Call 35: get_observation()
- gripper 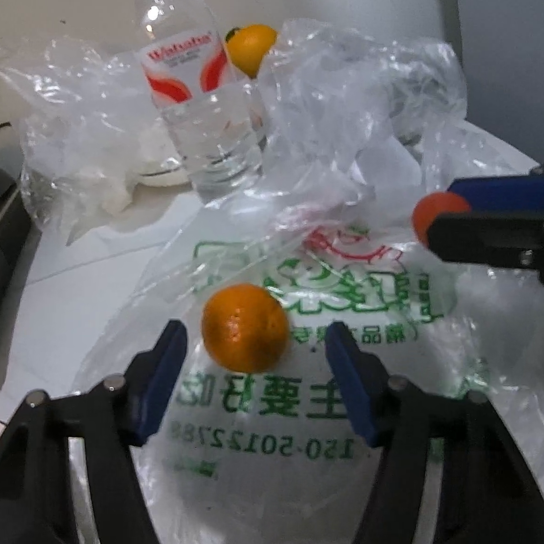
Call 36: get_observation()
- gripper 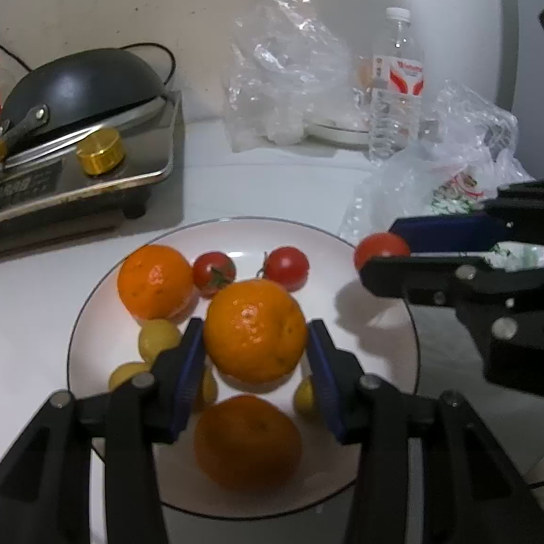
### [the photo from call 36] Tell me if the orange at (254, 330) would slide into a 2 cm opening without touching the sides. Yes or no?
no

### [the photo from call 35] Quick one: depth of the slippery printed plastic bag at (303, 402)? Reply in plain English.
Along the camera's viewing axis, the slippery printed plastic bag at (303, 402) is 12.9 cm out.

